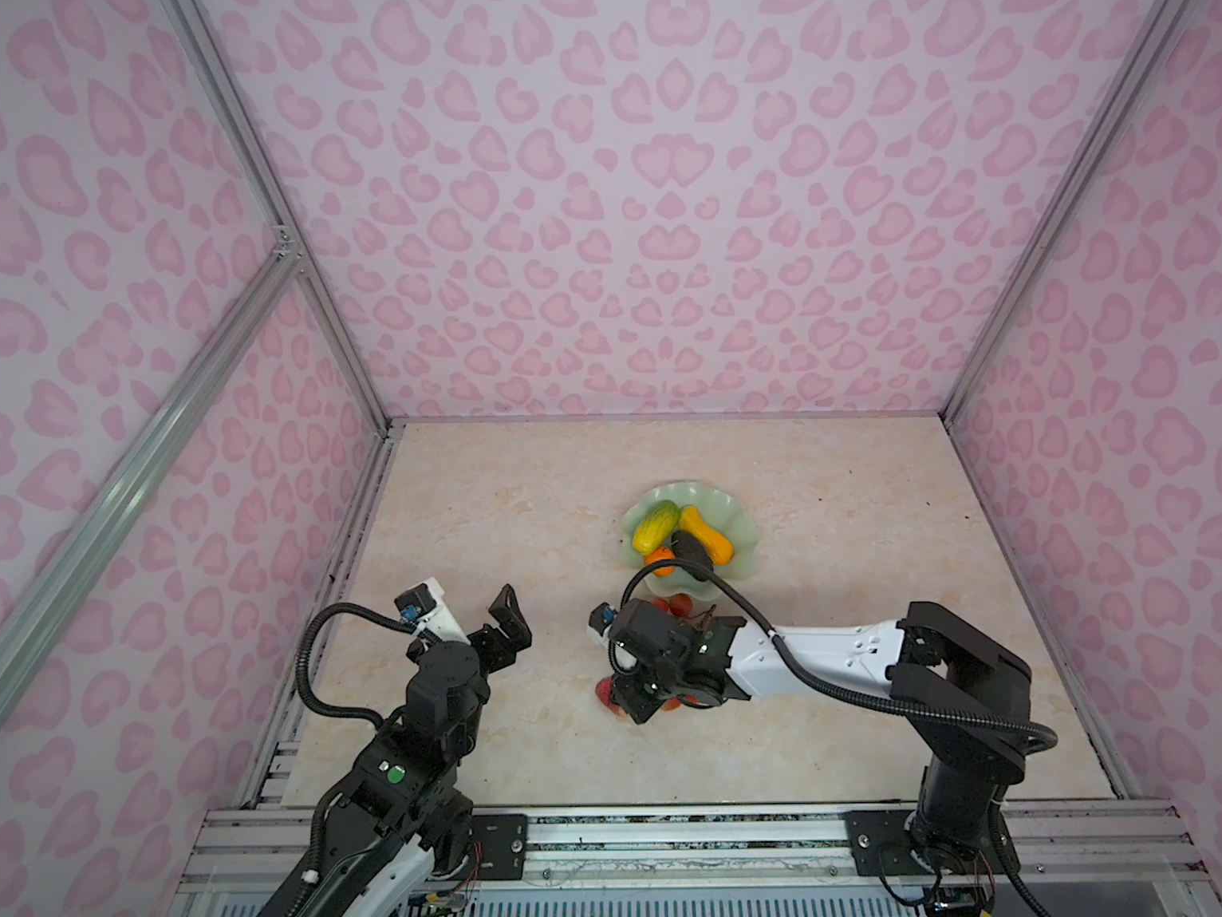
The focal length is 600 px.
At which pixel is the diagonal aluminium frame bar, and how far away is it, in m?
(201, 369), 0.747 m
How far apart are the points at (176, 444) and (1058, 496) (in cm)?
126.2
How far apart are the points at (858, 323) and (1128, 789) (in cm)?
81.6
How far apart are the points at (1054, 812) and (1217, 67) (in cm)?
93.7
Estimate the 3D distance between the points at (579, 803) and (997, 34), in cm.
114.0
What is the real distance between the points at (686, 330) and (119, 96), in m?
0.82
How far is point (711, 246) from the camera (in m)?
0.99
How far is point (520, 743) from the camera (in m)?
0.83
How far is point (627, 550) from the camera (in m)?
0.96
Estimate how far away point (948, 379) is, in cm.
120.4
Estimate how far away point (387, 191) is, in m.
0.92
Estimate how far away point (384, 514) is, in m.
1.09
